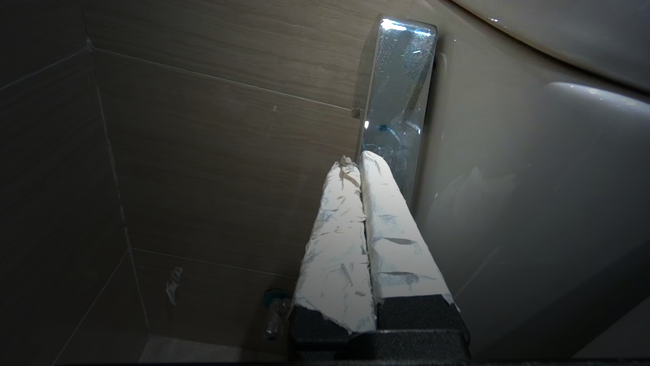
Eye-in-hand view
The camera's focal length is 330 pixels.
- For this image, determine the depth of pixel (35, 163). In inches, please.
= 14.1
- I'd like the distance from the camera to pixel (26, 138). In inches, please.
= 13.4
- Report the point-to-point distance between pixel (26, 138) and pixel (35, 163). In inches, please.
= 1.3
